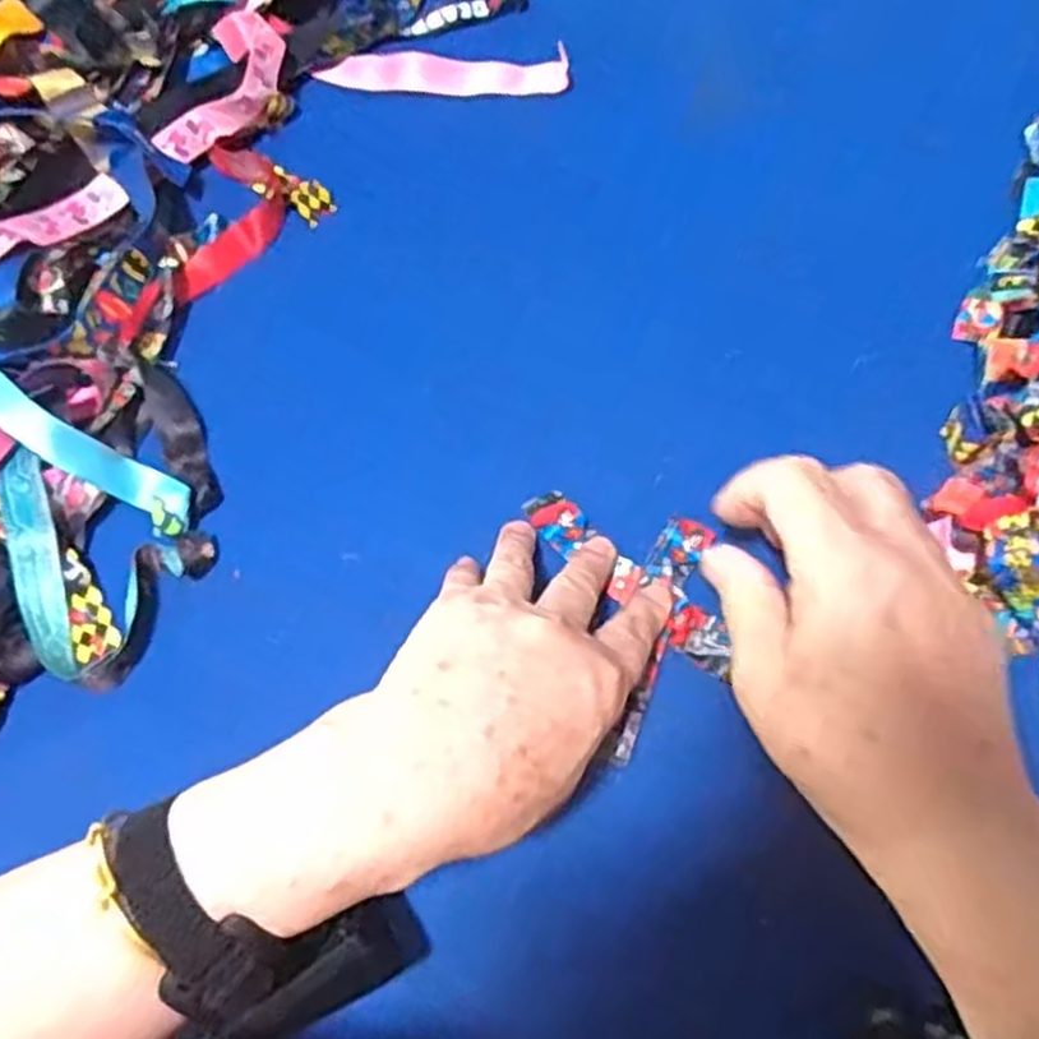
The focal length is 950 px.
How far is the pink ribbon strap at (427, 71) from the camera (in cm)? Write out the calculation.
Endpoints: (316, 80), (569, 66)
Physical size ~ 14.9 cm
Size in pixels = sqrt((569 - 316)**2 + (80 - 66)**2) = 253 px
Distance = focal length * physical size / size in pixels = 950 * 14.9 / 253 = 55.9 cm
